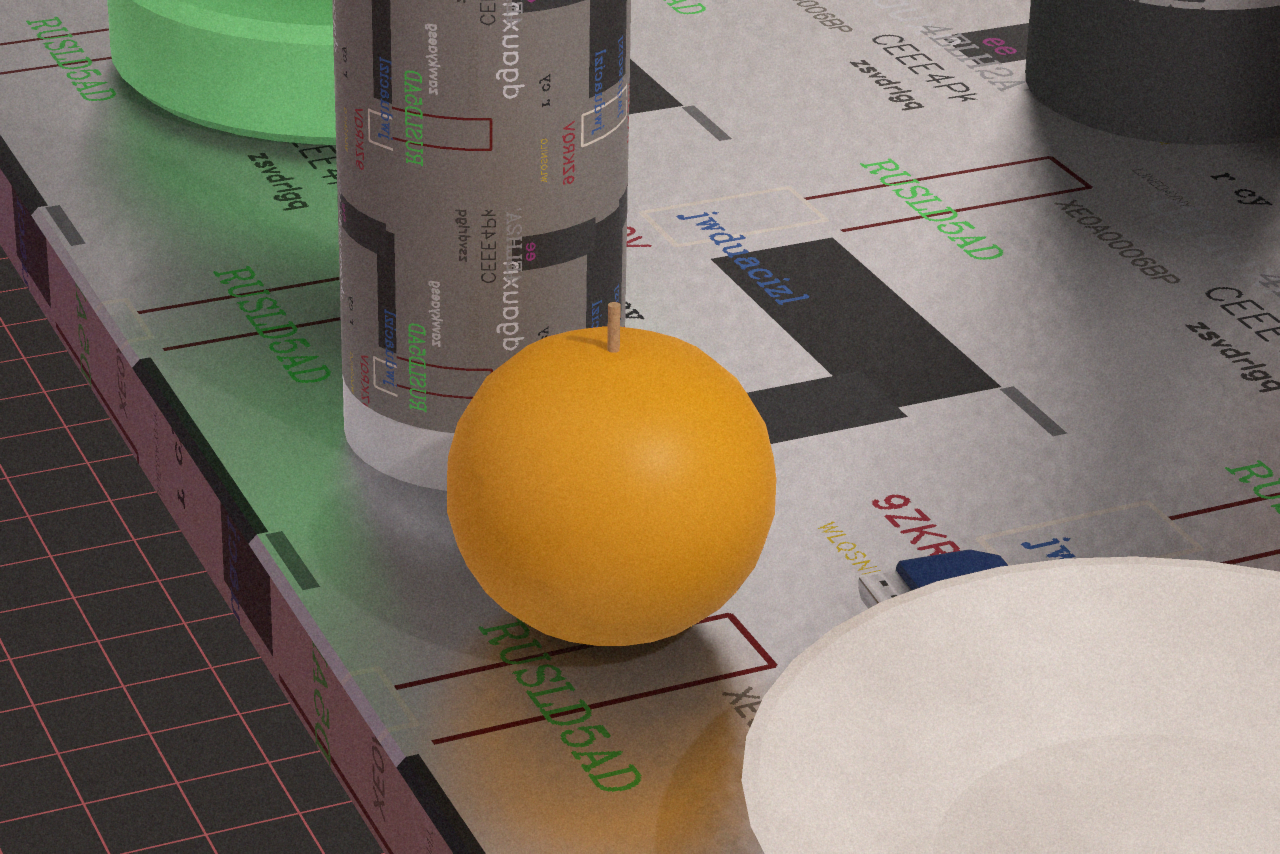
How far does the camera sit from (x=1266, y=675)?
0.67m

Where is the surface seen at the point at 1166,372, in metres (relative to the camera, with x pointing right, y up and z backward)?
(0.127, 0.013, -0.815)

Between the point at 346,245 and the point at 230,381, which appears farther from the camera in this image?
the point at 230,381

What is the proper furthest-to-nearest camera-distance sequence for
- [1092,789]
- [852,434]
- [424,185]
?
[852,434] → [424,185] → [1092,789]

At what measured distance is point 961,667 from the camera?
0.67m

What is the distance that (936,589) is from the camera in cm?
67.8

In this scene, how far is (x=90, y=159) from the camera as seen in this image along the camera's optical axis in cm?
91.4

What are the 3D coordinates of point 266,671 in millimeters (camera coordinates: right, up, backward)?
(-221, -145, -1995)

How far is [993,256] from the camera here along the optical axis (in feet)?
2.86

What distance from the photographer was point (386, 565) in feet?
2.39

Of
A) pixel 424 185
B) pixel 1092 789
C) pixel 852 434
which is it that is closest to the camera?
pixel 1092 789

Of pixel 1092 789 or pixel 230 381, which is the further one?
pixel 230 381

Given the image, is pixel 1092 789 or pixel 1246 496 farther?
pixel 1246 496

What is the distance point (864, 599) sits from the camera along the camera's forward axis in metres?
0.71

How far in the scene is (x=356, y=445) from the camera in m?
0.77

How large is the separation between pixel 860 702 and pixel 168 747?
4.308ft

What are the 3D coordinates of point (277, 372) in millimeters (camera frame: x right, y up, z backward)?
(-87, 13, -806)

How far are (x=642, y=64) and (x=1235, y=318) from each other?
0.22 meters

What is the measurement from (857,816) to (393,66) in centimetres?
19.5

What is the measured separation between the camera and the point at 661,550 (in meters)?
0.67

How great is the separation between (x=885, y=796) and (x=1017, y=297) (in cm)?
23.9

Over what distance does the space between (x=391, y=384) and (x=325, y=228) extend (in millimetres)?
137

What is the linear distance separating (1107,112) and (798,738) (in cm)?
35.2
